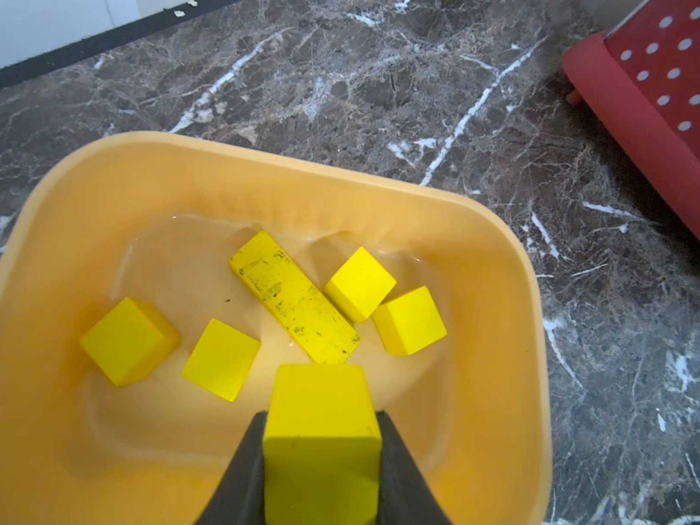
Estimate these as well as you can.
farther target (the tub near <17, 295>, the yellow block near <319, 450>) = the tub
camera range to pixel <22, 444> = 0.109 metres
farther target (pixel <316, 493>, pixel <15, 156>) = pixel <15, 156>
pixel <410, 419> range from camera = 0.194 metres
point-to-point distance the yellow block near <319, 450>–pixel <61, 130> = 0.251 metres
pixel <238, 402> z distance from camera = 0.170 metres
